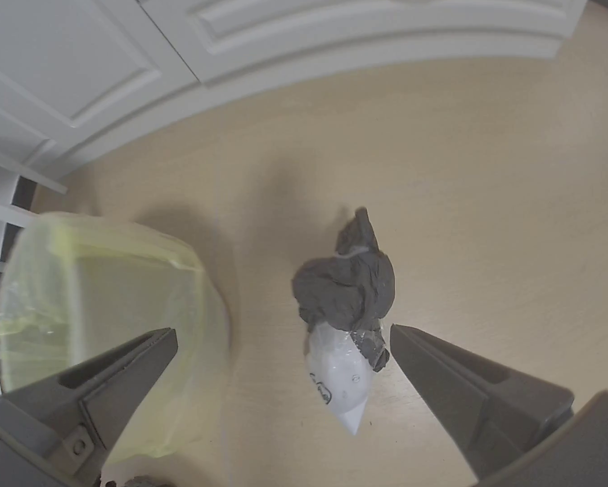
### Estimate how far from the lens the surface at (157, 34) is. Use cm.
22.6 cm

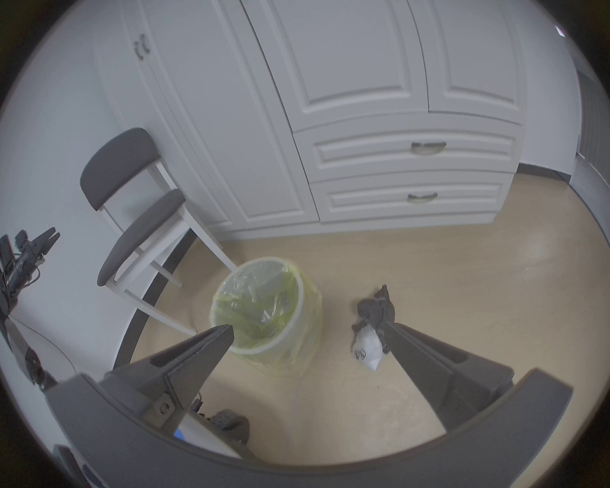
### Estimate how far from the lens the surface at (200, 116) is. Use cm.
41.3 cm

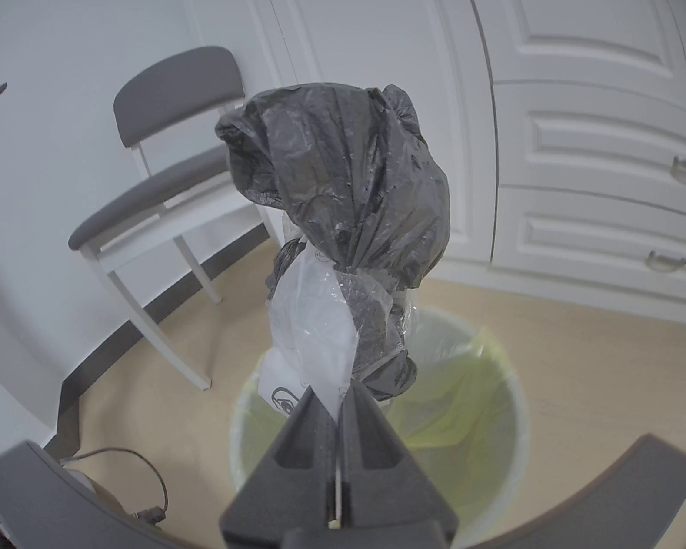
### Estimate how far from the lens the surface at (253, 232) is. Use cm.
106.5 cm

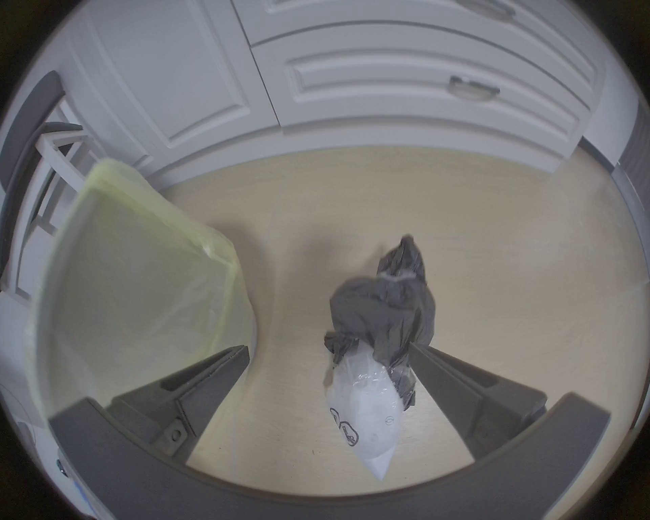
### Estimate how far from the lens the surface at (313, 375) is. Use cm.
20.1 cm

